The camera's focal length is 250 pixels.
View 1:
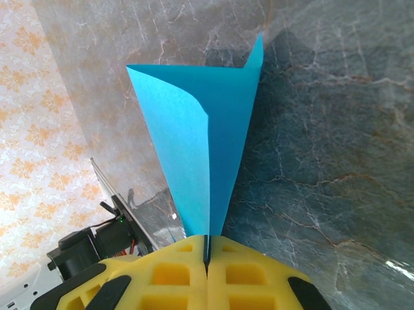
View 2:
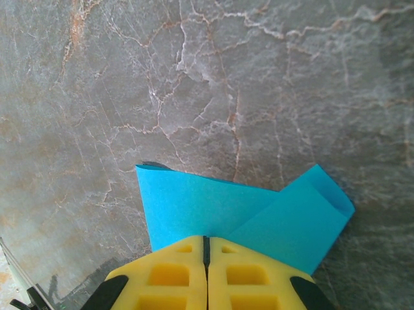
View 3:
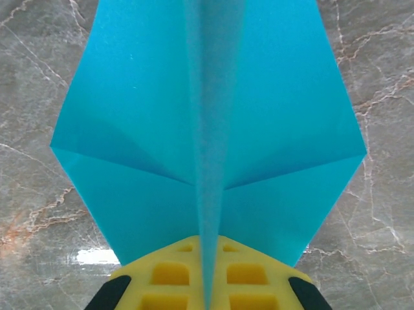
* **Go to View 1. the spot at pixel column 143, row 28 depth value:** 15.2 cm
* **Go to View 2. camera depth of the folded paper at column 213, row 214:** 8.4 cm
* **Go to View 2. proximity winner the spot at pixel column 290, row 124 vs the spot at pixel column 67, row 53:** The spot at pixel column 290, row 124
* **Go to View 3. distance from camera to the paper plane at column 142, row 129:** 8.2 cm
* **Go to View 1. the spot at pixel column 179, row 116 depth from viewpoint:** 9.3 cm
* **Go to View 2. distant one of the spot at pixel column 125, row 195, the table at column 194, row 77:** The spot at pixel column 125, row 195
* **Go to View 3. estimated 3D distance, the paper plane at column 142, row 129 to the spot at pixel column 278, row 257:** 6.9 cm
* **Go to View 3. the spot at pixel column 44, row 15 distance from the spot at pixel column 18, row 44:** 1.2 cm
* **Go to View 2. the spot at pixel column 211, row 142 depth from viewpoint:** 7.8 cm
